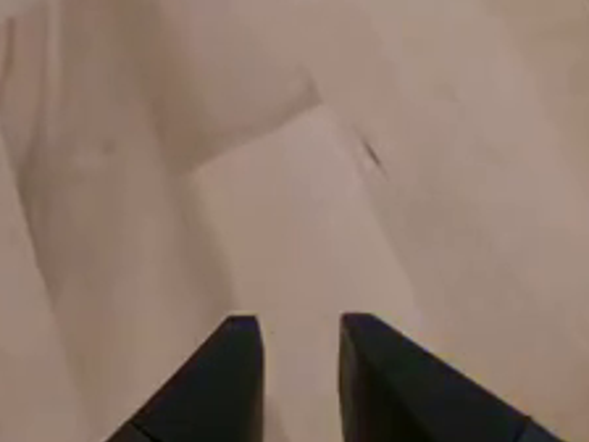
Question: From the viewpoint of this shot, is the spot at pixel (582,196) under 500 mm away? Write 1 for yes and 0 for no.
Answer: 1

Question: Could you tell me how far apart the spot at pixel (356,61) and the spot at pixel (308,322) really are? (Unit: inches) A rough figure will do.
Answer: Somewhere around 3 in.

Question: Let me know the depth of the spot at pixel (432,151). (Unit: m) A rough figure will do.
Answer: The depth is 0.21 m.

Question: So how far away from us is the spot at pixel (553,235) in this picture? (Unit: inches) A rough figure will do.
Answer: Approximately 8 in.

